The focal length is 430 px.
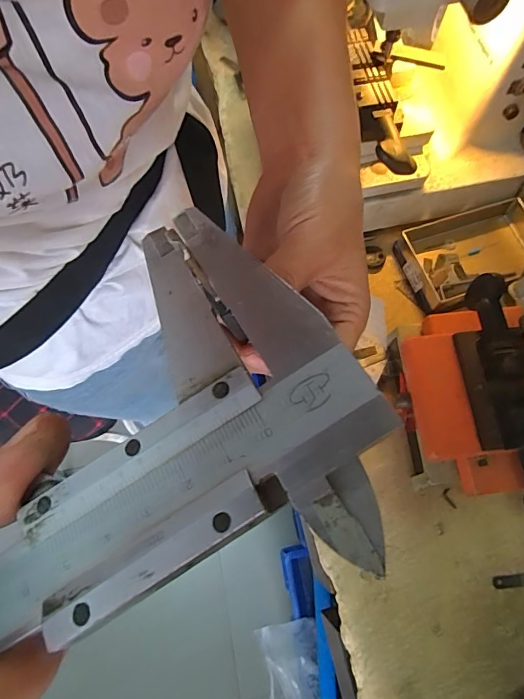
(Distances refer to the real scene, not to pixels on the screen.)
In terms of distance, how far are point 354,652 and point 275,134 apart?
0.398 meters

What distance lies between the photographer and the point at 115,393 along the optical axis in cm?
45.9

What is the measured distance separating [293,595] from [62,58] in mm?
871

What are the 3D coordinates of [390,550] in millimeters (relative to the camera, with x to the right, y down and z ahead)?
(120, 187, 393)

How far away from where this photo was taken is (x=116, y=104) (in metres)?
0.190

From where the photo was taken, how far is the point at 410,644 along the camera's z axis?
0.360 meters

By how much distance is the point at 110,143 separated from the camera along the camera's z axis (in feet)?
0.658

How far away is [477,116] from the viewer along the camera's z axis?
0.442 m

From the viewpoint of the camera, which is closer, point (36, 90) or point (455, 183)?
point (36, 90)

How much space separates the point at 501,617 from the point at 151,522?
1.381 ft

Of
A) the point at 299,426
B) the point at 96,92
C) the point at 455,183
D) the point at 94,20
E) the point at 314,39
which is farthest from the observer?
the point at 455,183

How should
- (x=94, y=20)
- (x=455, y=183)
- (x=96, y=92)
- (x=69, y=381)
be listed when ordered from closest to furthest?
(x=94, y=20) < (x=96, y=92) < (x=69, y=381) < (x=455, y=183)

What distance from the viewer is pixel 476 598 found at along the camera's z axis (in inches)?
14.80

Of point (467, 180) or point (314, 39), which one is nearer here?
point (314, 39)

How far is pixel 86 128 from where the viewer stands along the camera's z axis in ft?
0.609

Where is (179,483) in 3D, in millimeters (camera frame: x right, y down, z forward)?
(-17, 28, 90)

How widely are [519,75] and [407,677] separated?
1.818ft

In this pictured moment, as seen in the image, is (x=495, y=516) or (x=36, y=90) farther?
(x=495, y=516)

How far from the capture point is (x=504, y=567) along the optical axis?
0.382 metres

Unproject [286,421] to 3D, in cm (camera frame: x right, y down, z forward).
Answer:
(0.5, 1.5, 8.8)

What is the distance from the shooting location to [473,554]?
38.6 centimetres

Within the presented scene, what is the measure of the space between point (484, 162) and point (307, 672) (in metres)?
0.790

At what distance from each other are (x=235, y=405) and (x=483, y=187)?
50.3 cm
